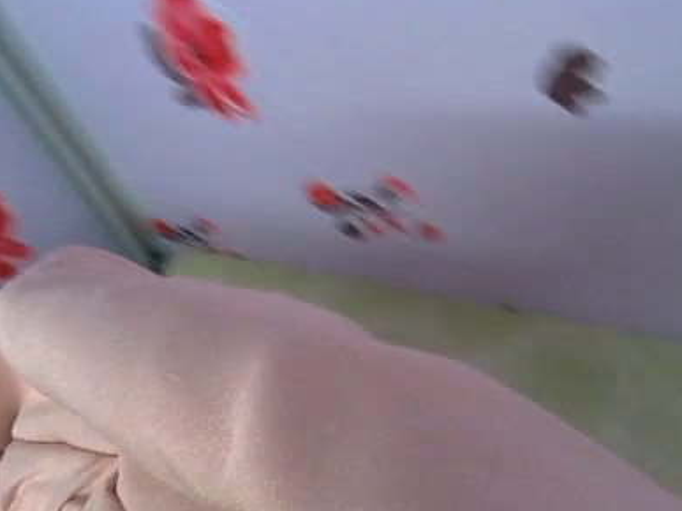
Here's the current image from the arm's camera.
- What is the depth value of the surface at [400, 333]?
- Along the camera's viewing axis, the surface at [400, 333] is 57.3 centimeters out.
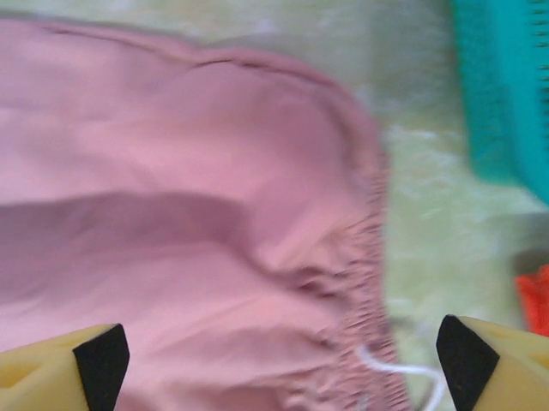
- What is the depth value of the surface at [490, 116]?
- Along the camera's viewing axis, the surface at [490, 116] is 18.5 centimeters out.
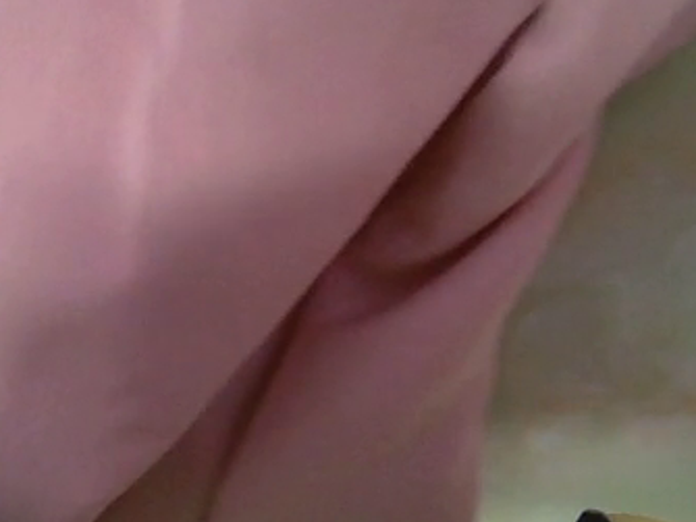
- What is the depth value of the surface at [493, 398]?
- Along the camera's viewing axis, the surface at [493, 398] is 15.4 centimeters out.
